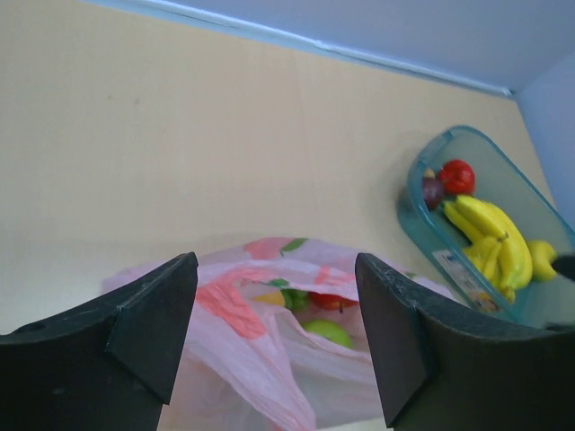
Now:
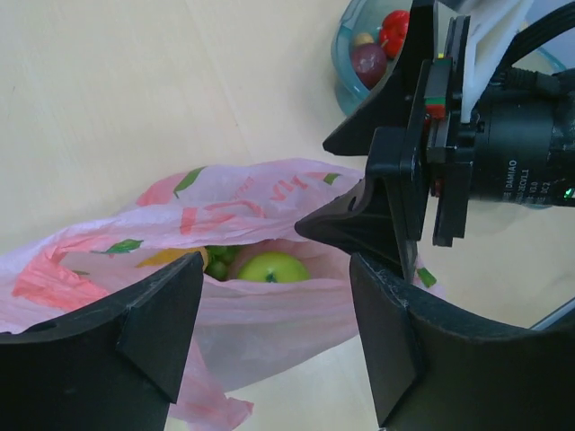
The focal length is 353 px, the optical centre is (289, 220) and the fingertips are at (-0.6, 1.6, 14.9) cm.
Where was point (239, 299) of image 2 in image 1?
[314, 350]
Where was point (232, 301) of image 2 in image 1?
[310, 350]
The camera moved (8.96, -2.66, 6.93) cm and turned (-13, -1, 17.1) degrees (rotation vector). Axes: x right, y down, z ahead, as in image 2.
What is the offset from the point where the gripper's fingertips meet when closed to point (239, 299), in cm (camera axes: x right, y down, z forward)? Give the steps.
Same point in image 1: (314, 350)
Lens distortion: small
Corrected for the turn = (314, 350) rotated by (13, 1, -17.1) degrees = (342, 253)
Disparity in x = 342 - 239 = 103 px
Pixels from centre = 342 - 289 = 53 px
Depth = (focal length · move right - pixels from centre · move ahead) / disparity = (353 · 8.96 - 53 · 6.93) / 103 = (3162.88 - 367.29) / 103 = 2795.59 / 103 = 27.1 cm
Right of the camera = (x - centre x) · depth / focal length = (239 - 289) · 27.1 / 353 = -3.8 cm
Down from the camera = (y - centre y) · depth / focal length = (299 - 220) · 27.1 / 353 = 6.1 cm
From the fingertips = (right, down, depth) - fingertips = (-3.8, 6.1, 27.1) - (-0.6, 1.6, 14.9) = (-3.2, 4.5, 12.2) cm
Would closing now pinch that exact spot? no
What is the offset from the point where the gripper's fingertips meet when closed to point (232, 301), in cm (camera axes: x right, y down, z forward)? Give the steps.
Same point in image 1: (310, 350)
Lens distortion: small
Corrected for the turn = (310, 350) rotated by (13, 1, -17.1) degrees = (339, 254)
Disparity in x = 339 - 232 = 107 px
Pixels from centre = 339 - 289 = 50 px
Depth = (focal length · move right - pixels from centre · move ahead) / disparity = (353 · 8.96 - 50 · 6.93) / 107 = (3162.88 - 346.5) / 107 = 2816.38 / 107 = 26.3 cm
Right of the camera = (x - centre x) · depth / focal length = (232 - 289) · 26.3 / 353 = -4.2 cm
Down from the camera = (y - centre y) · depth / focal length = (301 - 220) · 26.3 / 353 = 6.0 cm
From the fingertips = (right, down, depth) - fingertips = (-4.2, 6.0, 26.3) - (-0.6, 1.6, 14.9) = (-3.6, 4.4, 11.4) cm
Would closing now pinch that exact spot? no
